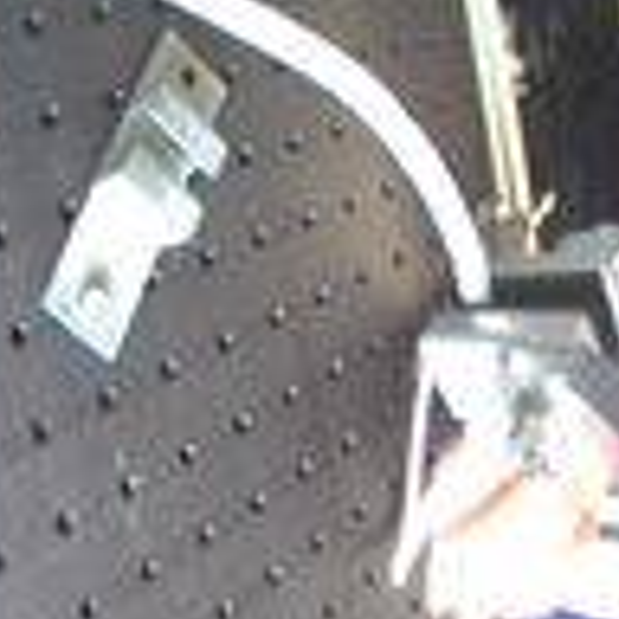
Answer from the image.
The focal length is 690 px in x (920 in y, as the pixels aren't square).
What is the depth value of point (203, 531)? It's roughly 0.251 meters from the lens.
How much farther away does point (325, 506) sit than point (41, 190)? It's 0.074 meters farther away.
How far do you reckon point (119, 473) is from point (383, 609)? I get 0.144 meters.
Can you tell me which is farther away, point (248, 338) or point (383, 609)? Point (383, 609) is the farther one.
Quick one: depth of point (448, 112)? Roughly 0.347 meters.
